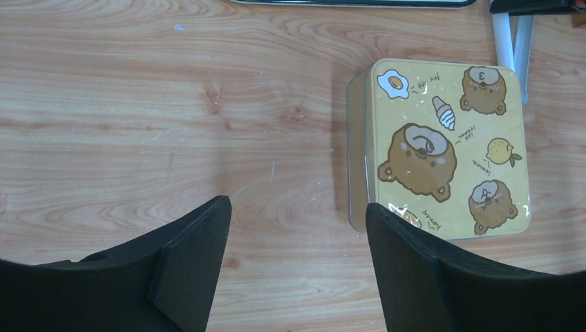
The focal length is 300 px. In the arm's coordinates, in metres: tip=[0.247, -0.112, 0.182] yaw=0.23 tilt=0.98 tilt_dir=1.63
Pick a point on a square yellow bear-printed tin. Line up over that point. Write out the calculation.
Square yellow bear-printed tin: pixel (438, 160)
Where the gripper would land: (258, 200)
Offset right in the image ≈ 0.172 m
Offset up in the image ≈ 0.043 m
Image right, in the arm's axes = (cos(yaw), sin(yaw)) = (cos(0.23), sin(0.23)) = (0.974, 0.228)
Image up, in the arm's axes = (-sin(yaw), cos(yaw)) = (-0.228, 0.974)
Move = offset right · image right + offset up · image up = 0.172 · (0.974, 0.228) + 0.043 · (-0.228, 0.974) = (0.158, 0.081) m
New position = tip + move = (0.247, -0.112) + (0.158, 0.081) = (0.405, -0.031) m
Length of the move = √(0.158² + 0.081²) = 0.178 m
Lined up before the move (within 0.02 m)? 0.178 ≥ 0.02, so no
